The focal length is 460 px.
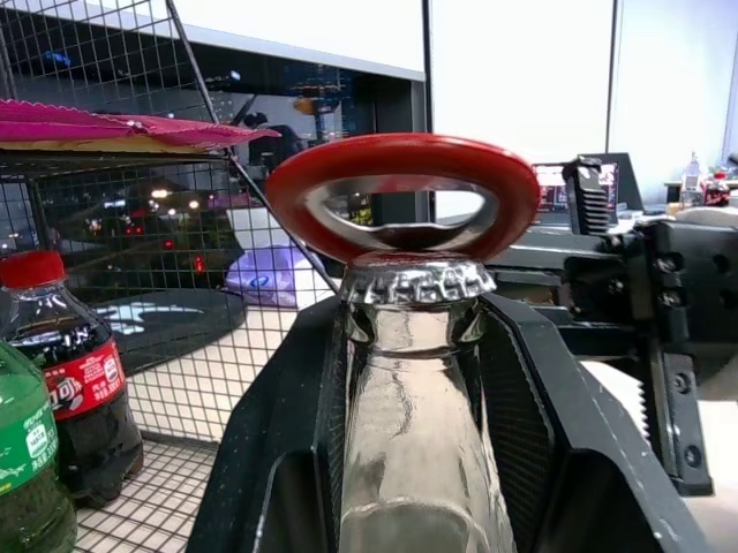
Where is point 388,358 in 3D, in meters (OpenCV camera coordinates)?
(0.003, 0.014, 0.075)

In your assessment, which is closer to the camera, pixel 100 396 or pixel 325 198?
pixel 325 198

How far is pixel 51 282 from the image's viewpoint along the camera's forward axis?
0.838 feet

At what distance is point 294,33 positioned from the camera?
0.989 metres

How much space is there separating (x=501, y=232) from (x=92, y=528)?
304mm

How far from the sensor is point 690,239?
13.3cm

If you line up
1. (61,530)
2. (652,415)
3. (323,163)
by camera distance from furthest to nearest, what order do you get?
(61,530) → (652,415) → (323,163)

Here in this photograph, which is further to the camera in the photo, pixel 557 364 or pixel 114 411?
pixel 114 411

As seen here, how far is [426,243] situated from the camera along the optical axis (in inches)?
3.43

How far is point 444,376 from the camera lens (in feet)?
0.246

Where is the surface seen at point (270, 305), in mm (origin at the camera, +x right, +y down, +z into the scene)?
(-145, 44, 667)

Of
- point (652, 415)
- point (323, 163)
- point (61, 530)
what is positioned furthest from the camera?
point (61, 530)

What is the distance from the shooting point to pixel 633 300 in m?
0.139

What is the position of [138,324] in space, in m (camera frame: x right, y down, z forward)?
(-0.269, 0.057, 0.529)

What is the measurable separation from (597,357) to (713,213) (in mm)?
69

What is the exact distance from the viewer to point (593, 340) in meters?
0.138

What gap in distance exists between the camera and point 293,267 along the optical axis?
0.642 m

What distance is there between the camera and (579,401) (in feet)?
0.200

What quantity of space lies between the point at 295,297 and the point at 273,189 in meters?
0.571

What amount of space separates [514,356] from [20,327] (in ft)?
0.896

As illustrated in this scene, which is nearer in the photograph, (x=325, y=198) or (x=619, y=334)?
(x=325, y=198)

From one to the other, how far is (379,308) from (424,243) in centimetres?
2.1

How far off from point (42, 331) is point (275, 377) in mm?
244
